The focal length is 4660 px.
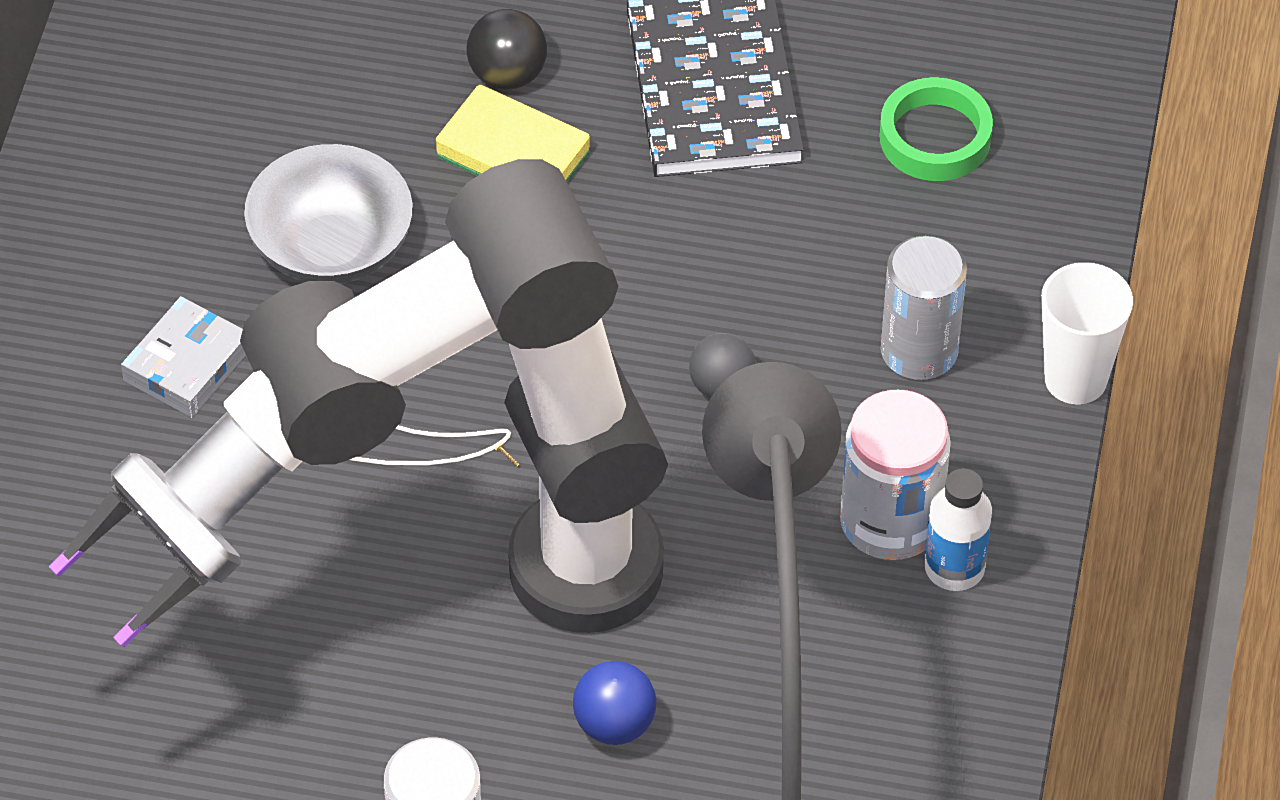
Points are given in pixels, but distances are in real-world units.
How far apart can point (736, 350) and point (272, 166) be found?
1.462 ft

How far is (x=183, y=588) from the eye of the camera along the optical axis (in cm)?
356.6

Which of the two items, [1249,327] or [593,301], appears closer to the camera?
[593,301]

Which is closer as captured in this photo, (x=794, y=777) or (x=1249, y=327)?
(x=794, y=777)

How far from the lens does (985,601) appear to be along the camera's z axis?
12.526 ft

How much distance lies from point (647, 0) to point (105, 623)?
792 mm

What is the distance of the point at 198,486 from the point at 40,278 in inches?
20.42

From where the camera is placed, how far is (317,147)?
4034mm

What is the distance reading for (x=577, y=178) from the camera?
160.50 inches

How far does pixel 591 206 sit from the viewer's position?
4058mm

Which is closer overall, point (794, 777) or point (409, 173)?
point (794, 777)

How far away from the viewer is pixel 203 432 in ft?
12.837

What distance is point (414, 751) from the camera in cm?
360.0

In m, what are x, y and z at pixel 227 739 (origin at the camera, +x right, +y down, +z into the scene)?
(-0.330, 0.272, 3.734)

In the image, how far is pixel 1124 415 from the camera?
505.0 centimetres

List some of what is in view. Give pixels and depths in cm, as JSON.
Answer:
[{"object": "box", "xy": [185, 357], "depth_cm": 392.7}, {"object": "ball", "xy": [506, 49], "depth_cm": 408.1}]

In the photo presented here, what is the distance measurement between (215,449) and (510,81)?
66.4 centimetres

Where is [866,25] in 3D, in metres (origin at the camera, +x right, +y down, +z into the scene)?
(0.203, -0.336, 4.183)
